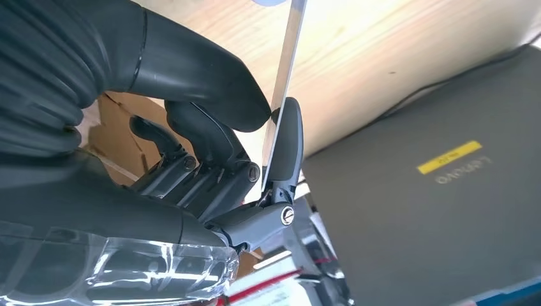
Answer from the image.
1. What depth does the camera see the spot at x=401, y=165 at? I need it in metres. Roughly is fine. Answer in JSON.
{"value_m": 0.35}
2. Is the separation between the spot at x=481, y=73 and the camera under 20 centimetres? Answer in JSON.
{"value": false}
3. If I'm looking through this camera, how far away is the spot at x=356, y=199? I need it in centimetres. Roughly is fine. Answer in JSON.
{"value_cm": 36}
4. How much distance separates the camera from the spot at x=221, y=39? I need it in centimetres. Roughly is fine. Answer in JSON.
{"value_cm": 21}
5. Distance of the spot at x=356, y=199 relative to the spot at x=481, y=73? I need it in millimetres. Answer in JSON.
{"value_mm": 240}
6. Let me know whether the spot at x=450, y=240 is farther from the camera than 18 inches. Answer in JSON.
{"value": false}
